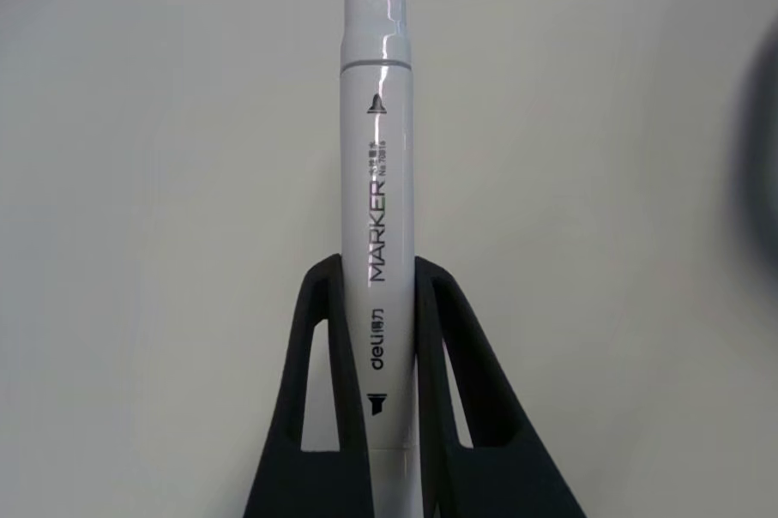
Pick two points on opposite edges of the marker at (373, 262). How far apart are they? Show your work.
Physical span: about 1.5 cm
Opposite edges: (343, 263), (414, 262)
Span in the image = sqrt((414 - 343)^2 + (263 - 262)^2) = 71 px
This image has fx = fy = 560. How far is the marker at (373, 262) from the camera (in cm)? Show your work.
Depth = focal length * physical span / span in the image = 560 * 1.5 / 71 = 11.8 cm
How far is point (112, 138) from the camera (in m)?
0.208
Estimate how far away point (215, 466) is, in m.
0.190
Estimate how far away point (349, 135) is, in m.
0.112
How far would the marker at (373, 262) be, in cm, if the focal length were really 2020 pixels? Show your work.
Depth = focal length * physical span / span in the image = 2020 * 1.5 / 71 = 42.7 cm
